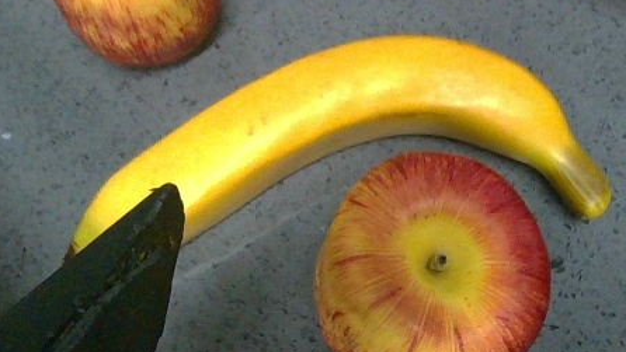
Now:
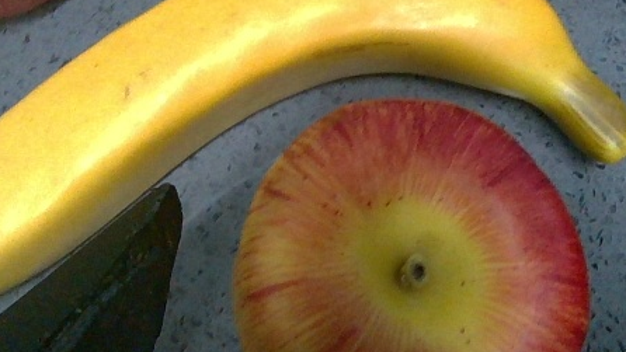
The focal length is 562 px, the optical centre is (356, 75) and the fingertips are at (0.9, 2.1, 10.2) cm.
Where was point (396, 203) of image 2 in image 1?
[431, 217]
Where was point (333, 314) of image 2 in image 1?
[388, 277]
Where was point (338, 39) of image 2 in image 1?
[398, 107]
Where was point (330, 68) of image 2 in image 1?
[389, 127]
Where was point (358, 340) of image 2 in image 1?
[402, 294]
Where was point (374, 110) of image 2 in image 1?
[422, 157]
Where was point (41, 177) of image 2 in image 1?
[190, 181]
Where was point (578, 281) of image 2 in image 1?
[543, 278]
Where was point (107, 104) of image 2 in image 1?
[237, 136]
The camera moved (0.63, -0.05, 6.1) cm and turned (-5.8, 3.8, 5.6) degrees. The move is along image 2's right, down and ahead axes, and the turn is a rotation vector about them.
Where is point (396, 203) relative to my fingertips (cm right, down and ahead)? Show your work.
Match in image 1: (431, 217)
Lens distortion: small
With the camera's turn undone = (431, 217) rotated by (5.8, -3.8, -5.6) degrees = (403, 151)
Disparity in y = 151 - 203 = -52 px
Pixels from centre = 151 - 75 = 76 px
Depth = (focal length * move down - pixels from centre * move ahead) / disparity = (562 * (-0.05) - 76 * 6.1) / (-52) = (-28.1 - 463.6) / (-52) = -491.7 / (-52) = 9.5 cm
Right of the camera = (x - centre x) * depth / focal length = (396 - 356) * 9.5 / 562 = 0.7 cm
Down from the camera = (y - centre y) * depth / focal length = (203 - 75) * 9.5 / 562 = 2.2 cm
Offset = (right, down, depth) - fingertips = (0.7, 2.2, 9.5) - (0.9, 2.1, 10.2) = (-0.2, 0.1, -0.7) cm
Is that point where the fingertips would close? yes
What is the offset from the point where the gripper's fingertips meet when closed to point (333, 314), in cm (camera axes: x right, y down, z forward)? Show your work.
Match in image 1: (388, 277)
Lens distortion: small
With the camera's turn undone = (388, 277) rotated by (5.8, -3.8, -5.6) degrees = (367, 212)
Disparity in y = 212 - 314 = -102 px
Pixels from centre = 212 - 75 = 137 px
Depth = (focal length * move down - pixels from centre * move ahead) / disparity = (562 * (-0.05) - 137 * 6.1) / (-102) = (-28.1 - 835.7) / (-102) = -863.8 / (-102) = 8.5 cm
Right of the camera = (x - centre x) * depth / focal length = (333 - 356) * 8.5 / 562 = -0.3 cm
Down from the camera = (y - centre y) * depth / focal length = (314 - 75) * 8.5 / 562 = 3.6 cm
Offset = (right, down, depth) - fingertips = (-0.3, 3.6, 8.5) - (0.9, 2.1, 10.2) = (-1.2, 1.5, -1.7) cm
Is that point where the fingertips would close? yes
